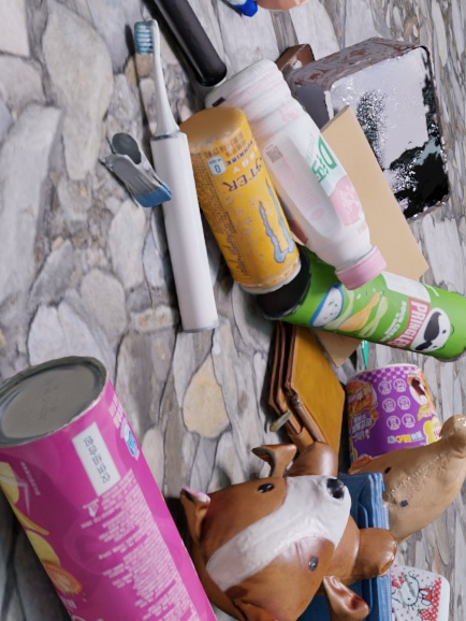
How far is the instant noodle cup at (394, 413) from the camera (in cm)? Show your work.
Endpoints: (350, 446), (442, 422)
True span ≈ 10.1 cm
Span in the image = sqrt((442 - 350)^2 + (446 - 422)^2) = 95 px
Focal length ≈ 990 px
Distance = focal length * true span / span in the image = 990 * 10.1 / 95 = 105.3 cm
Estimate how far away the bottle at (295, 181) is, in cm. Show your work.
Endpoints: (234, 73), (373, 278)
True span ≈ 20.1 cm
Span in the image = sqrt((373 - 234)^2 + (278 - 73)^2) = 248 px
Distance = focal length * true span / span in the image = 990 * 20.1 / 248 = 80.2 cm
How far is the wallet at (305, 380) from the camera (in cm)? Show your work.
Endpoints: (312, 331), (301, 447)
True span ≈ 10.6 cm
Span in the image = sqrt((312 - 301)^2 + (447 - 331)^2) = 117 px
Distance = focal length * true span / span in the image = 990 * 10.6 / 117 = 89.7 cm
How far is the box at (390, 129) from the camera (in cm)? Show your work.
Endpoints: (373, 37), (409, 218)
True span ≈ 18.8 cm
Span in the image = sqrt((409 - 373)^2 + (218 - 37)^2) = 185 px
Distance = focal length * true span / span in the image = 990 * 18.8 / 185 = 100.6 cm
